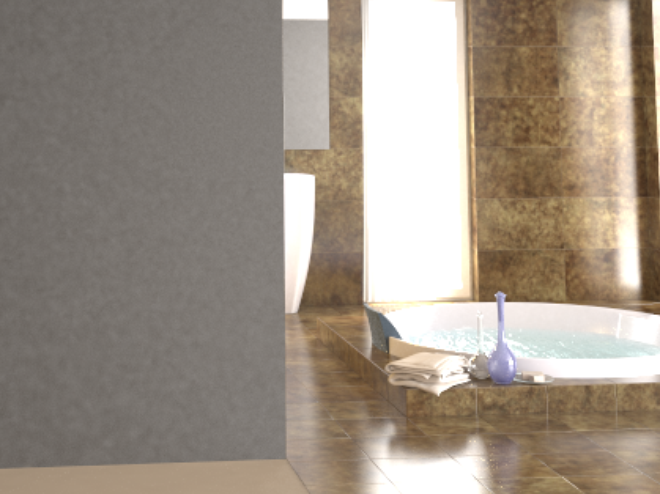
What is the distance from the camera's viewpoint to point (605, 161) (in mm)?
10111

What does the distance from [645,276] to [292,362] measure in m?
3.49

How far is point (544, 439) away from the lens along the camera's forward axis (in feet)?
20.6

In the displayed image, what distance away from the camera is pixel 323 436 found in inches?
245

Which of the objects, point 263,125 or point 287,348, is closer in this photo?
point 263,125

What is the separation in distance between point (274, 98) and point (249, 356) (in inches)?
41.2

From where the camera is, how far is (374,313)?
7473mm

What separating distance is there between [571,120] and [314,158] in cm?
189

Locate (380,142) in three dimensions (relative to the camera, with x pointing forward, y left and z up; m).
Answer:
(9.71, -0.35, 0.73)

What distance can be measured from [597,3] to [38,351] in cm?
579

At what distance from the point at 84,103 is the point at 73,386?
1.12 meters

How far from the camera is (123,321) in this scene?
567 cm

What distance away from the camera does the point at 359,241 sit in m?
9.79

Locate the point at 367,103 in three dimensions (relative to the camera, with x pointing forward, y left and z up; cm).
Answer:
(966, -27, 100)

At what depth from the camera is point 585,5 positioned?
9.96m

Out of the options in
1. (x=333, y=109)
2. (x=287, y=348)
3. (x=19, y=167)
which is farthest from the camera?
(x=333, y=109)

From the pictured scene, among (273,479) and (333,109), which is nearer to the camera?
(273,479)

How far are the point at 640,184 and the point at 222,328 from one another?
5225mm

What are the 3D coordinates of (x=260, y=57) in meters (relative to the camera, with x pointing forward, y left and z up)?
(5.67, 0.28, 0.78)

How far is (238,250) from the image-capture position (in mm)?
5742

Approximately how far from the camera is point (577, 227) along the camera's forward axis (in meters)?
10.1

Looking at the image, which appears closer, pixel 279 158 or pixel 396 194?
pixel 279 158

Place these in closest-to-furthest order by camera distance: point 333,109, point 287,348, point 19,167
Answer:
point 19,167 < point 287,348 < point 333,109
